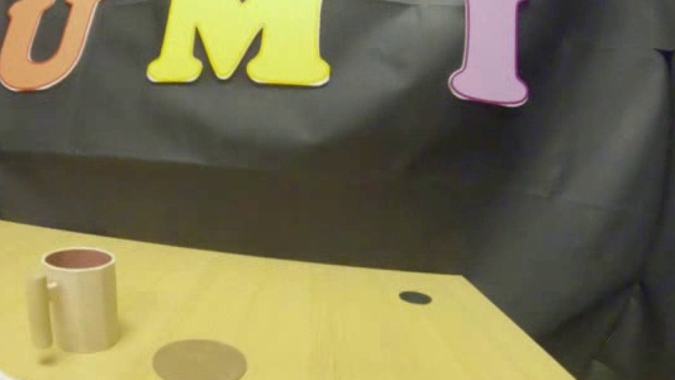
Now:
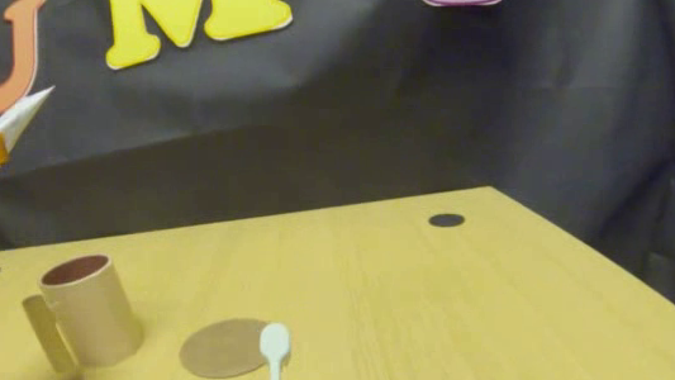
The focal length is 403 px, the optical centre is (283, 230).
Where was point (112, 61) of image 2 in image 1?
[152, 73]
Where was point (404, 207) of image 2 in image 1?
[380, 277]
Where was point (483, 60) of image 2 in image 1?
[489, 156]
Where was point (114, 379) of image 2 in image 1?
[87, 366]
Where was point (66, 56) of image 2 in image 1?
[111, 55]
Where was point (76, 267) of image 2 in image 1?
[79, 257]
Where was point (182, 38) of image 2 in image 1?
[224, 70]
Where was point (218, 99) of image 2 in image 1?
[240, 137]
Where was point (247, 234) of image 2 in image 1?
[229, 267]
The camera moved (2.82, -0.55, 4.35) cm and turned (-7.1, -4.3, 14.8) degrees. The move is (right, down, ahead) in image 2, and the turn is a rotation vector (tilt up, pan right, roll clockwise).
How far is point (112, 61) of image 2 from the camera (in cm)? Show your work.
Same point in image 1: (152, 73)
Lens distortion: too large to triangulate
Depth by eye ≈ 67.6 cm
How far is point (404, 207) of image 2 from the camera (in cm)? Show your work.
Same point in image 1: (380, 277)
Lens distortion: too large to triangulate
Depth by eye ≈ 67.8 cm
